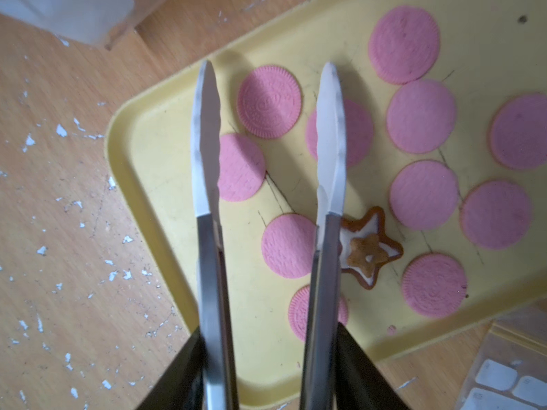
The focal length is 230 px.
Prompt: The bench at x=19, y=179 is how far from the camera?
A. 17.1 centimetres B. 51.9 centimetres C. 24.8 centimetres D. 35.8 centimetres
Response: A.

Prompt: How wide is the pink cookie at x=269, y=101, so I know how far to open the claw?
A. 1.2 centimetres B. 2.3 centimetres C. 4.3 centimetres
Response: C.

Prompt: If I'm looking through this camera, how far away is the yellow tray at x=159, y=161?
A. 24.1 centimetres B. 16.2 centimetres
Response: B.

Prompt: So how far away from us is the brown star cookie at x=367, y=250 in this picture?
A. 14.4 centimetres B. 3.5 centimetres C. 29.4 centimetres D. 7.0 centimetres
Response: A.

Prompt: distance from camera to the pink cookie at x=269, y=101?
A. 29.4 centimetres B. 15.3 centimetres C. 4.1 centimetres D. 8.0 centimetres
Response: B.

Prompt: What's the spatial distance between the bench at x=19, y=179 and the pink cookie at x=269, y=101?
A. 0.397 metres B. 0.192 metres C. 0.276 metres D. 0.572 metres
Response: B.

